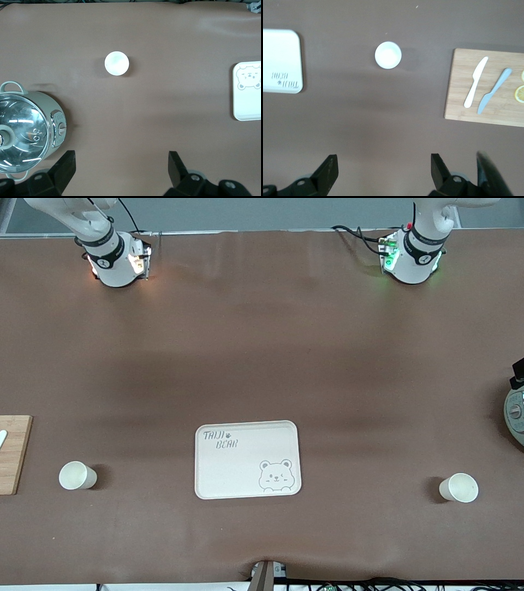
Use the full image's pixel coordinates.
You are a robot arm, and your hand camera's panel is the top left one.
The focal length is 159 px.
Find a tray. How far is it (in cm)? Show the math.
Position in the image: (246, 91)
Opposite edges: (246, 61), (246, 120)
Span in pixels = 120 − 61 = 59 px
True span ≈ 22.2 cm
Depth = focal length × true span ÷ span in pixels = 159 × 22.2 ÷ 59 = 59.8 cm
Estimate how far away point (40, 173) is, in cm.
11.5
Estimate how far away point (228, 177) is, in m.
0.622
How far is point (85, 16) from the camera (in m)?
0.573
